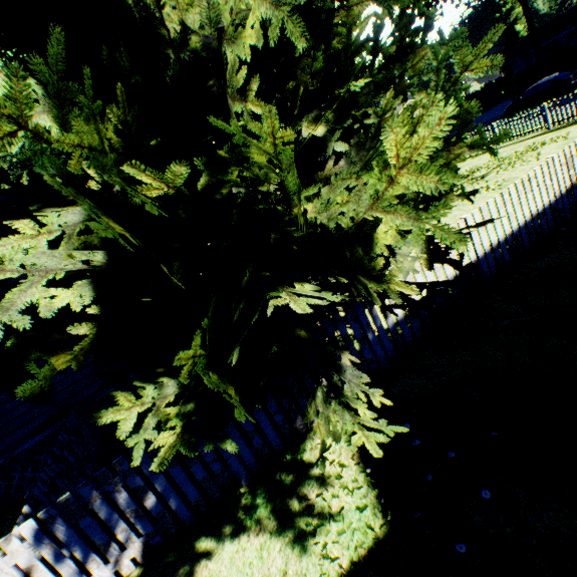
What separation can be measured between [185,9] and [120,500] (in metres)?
5.40

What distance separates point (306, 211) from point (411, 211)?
2.70 feet

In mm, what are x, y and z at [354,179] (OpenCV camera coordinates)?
(505, -841, 2483)

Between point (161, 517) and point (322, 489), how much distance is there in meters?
2.20

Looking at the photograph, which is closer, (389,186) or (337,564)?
(389,186)

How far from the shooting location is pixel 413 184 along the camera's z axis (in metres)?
2.22

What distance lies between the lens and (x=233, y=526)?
13.7 ft

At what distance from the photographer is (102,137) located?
84.4 inches

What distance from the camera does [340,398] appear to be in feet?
11.2

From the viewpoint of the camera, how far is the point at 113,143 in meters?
2.35

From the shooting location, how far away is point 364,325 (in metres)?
5.37

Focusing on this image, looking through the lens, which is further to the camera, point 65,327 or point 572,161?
point 572,161

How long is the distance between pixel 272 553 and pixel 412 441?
6.88ft

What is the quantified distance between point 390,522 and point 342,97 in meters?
4.89

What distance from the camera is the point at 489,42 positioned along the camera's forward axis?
2.66m

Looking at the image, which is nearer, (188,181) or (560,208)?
(188,181)

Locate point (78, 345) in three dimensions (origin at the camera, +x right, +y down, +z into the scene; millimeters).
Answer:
(-1915, 521, 2858)

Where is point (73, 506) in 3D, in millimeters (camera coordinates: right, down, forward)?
(-2602, 2634, 3799)

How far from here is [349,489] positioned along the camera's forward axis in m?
3.88

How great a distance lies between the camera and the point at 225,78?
3800mm

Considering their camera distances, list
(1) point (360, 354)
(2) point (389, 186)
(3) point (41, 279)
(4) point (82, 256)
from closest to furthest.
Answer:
(2) point (389, 186) < (3) point (41, 279) < (4) point (82, 256) < (1) point (360, 354)

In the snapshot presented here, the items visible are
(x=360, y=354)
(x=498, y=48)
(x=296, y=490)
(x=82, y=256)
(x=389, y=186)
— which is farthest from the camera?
(x=498, y=48)

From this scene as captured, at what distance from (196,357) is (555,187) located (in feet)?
27.9
